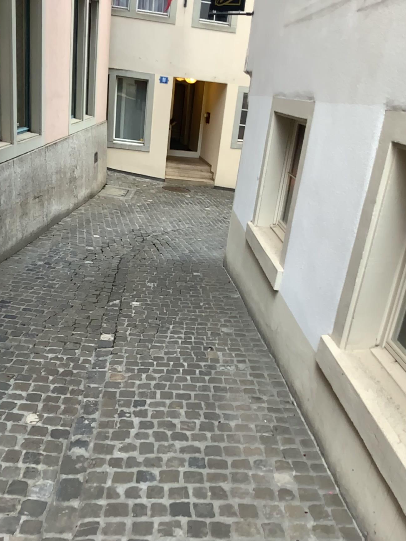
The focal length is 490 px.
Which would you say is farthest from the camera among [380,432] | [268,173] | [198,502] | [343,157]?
[268,173]

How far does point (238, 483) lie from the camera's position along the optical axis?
2.29 metres

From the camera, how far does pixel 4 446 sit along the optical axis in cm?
239

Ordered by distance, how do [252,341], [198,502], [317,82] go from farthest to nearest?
[252,341], [317,82], [198,502]

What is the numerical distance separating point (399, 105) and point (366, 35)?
0.59 metres

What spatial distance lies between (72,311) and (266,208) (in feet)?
6.90

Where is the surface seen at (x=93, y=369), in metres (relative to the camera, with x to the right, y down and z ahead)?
(-0.72, 0.65, 3.25)

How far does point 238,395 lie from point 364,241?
1.30m

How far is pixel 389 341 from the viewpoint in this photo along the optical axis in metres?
2.50

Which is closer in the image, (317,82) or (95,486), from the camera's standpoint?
(95,486)

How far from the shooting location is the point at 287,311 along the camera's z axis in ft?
11.2

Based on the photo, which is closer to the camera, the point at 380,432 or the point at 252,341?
the point at 380,432

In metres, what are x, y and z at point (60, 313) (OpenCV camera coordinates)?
(-1.20, 0.36, 4.15)

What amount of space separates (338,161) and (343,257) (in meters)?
0.57

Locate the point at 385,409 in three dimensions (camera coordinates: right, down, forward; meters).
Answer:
(0.76, 0.58, 2.05)

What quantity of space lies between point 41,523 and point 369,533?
1314 millimetres

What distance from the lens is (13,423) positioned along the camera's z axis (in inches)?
102

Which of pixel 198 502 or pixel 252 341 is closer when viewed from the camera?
pixel 198 502

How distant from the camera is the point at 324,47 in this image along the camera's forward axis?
309cm

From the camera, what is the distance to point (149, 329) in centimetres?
400

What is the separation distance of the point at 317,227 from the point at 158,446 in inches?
61.3

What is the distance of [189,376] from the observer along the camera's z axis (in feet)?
10.8

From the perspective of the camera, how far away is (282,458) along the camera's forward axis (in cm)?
249
